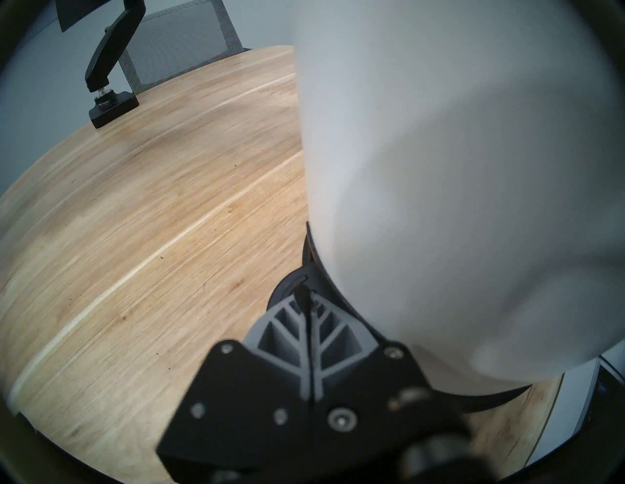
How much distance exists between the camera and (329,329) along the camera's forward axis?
87 millimetres

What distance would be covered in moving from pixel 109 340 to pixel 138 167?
0.21 m

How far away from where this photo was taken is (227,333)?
0.438 ft

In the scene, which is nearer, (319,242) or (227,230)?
(319,242)

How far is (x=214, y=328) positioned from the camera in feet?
0.45

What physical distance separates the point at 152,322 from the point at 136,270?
0.161ft

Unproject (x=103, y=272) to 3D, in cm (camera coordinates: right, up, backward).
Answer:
(-16.3, -2.8, -16.6)

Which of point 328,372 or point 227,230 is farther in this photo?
point 227,230

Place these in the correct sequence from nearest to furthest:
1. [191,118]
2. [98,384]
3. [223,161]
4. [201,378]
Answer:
1. [201,378]
2. [98,384]
3. [223,161]
4. [191,118]

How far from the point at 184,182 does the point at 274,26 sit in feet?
2.94

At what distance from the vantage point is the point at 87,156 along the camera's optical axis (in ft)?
0.99

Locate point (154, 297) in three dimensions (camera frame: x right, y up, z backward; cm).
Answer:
(-10.5, -4.1, -15.1)

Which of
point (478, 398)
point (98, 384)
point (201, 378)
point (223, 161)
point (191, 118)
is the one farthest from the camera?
point (191, 118)

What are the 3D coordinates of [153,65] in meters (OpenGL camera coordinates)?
(-0.523, 0.579, -0.674)

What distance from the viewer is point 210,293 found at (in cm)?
15.0

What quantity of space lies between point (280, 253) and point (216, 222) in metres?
0.06

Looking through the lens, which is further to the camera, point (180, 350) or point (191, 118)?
point (191, 118)

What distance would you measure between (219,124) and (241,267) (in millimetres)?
234

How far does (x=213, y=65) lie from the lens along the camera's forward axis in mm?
530

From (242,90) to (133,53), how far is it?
1.993ft

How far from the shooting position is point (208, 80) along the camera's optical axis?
1.463 ft

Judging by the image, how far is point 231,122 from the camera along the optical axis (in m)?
0.30

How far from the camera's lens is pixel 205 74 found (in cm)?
48.1
